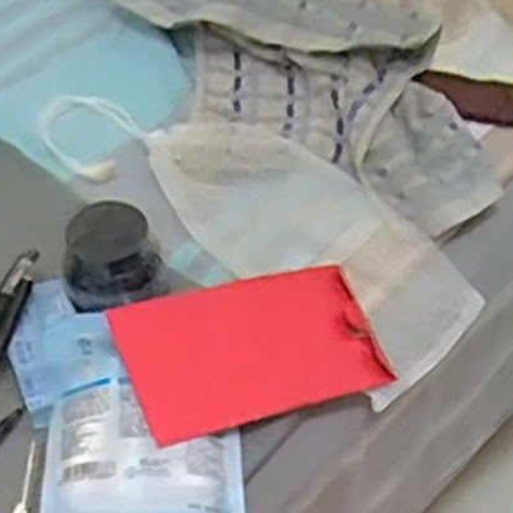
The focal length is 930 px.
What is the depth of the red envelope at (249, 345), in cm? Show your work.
Edge pixels: (130, 382), (367, 319)
Actual size ≈ 14.3 cm
Size in pixels = sqrt((367 - 130)^2 + (382 - 319)^2) = 245 px
Distance = focal length * actual size / size in pixels = 930 * 14.3 / 245 = 54.3 cm
